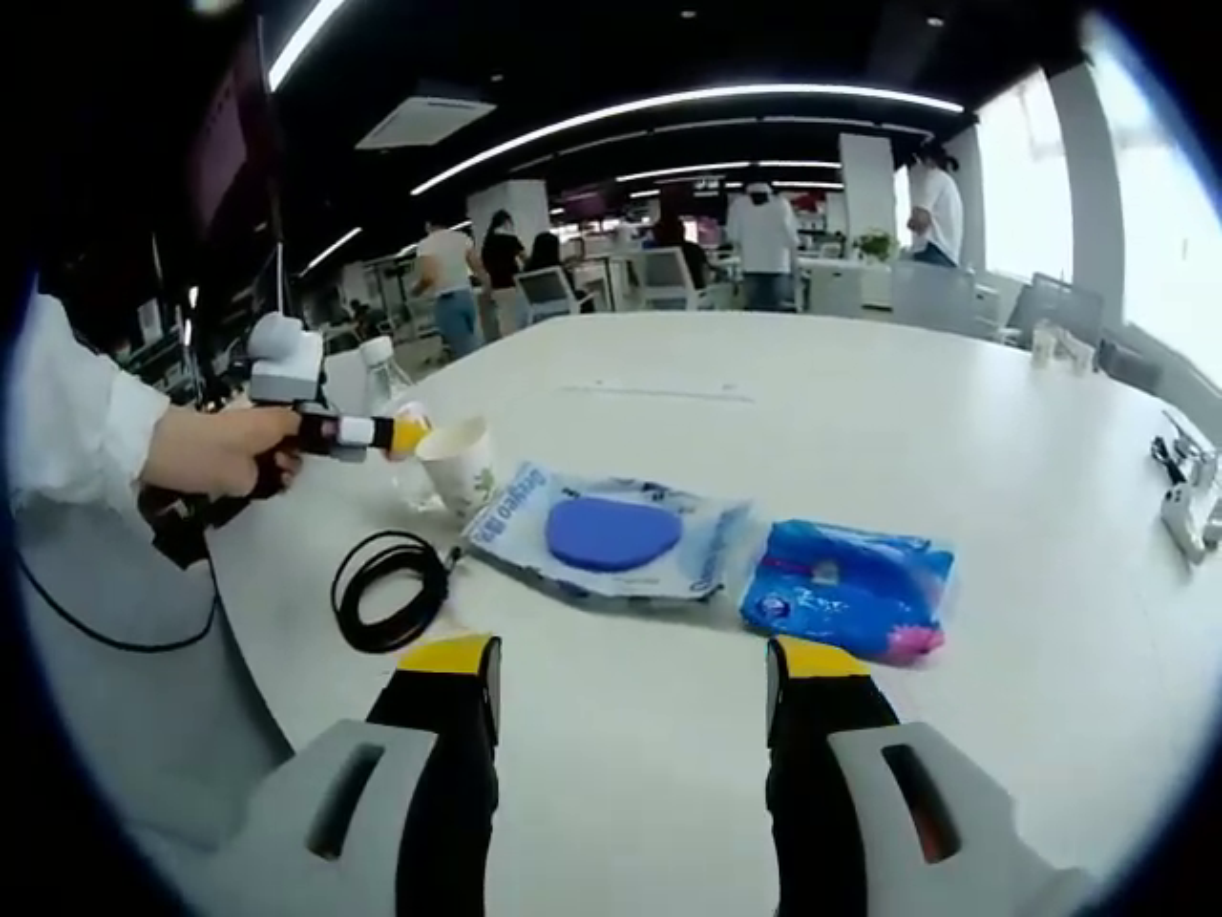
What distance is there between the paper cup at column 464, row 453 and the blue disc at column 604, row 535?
Just about 12.8 cm.
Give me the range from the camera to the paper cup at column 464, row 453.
It's about 30.2 cm away.
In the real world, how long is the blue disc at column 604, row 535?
Best guess, 10.3 cm.
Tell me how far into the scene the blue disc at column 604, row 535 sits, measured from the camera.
Somewhere near 29.6 cm.
